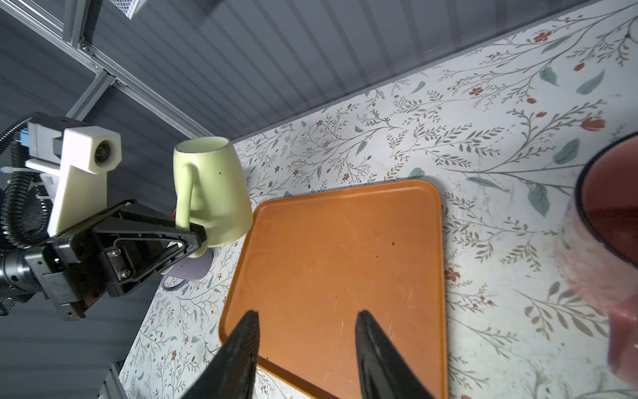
Aligning the TCP with the yellow-green mug at (211, 187) requires a shift to the left.
Aligning the TCP with the orange tray at (342, 252) requires a shift to the right.
The axial distance from the jaws to the yellow-green mug at (211, 187) is 133 mm.
